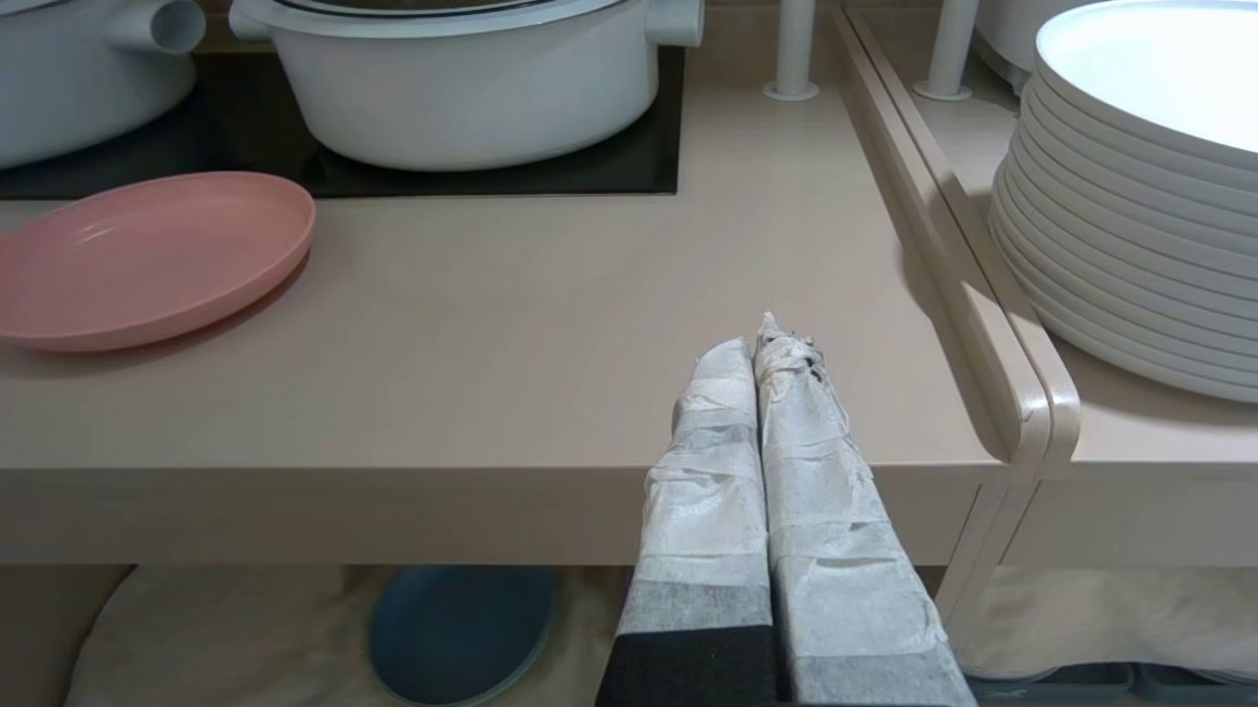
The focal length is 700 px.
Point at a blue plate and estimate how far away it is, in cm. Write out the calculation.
Location: (459, 633)
Opposite edges: (368, 638), (546, 638)
Apparent size = 546 − 368 = 178 px
Physical size ≈ 17.5 cm
Depth = focal length × physical size / apparent size = 700 × 17.5 / 178 = 68.8 cm
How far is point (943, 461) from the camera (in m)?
0.313
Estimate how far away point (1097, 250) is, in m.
0.326
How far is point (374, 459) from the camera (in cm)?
31.5
